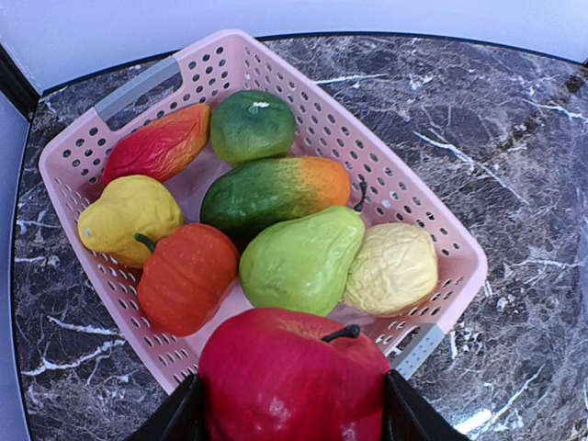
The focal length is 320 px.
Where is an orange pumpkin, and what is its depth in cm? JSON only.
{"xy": [186, 276], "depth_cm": 17.9}
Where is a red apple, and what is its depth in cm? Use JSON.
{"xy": [294, 377], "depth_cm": 7.8}
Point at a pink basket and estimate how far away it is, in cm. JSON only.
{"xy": [69, 147], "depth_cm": 21.0}
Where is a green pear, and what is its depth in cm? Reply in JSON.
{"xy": [303, 260], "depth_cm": 18.6}
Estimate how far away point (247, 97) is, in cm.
25.2
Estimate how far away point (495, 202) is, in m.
0.298
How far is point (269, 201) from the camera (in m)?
0.222
